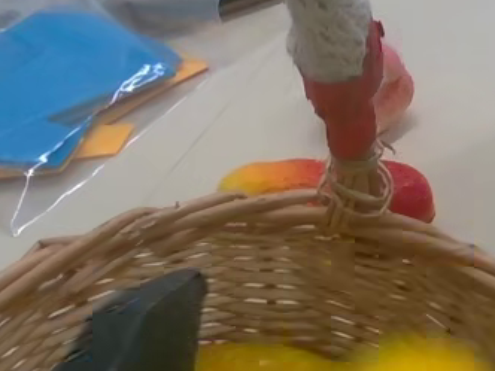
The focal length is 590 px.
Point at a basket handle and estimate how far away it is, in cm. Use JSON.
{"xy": [336, 35], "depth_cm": 14.0}
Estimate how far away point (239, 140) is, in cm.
42.2
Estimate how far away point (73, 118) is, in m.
0.42
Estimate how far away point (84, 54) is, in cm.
46.9
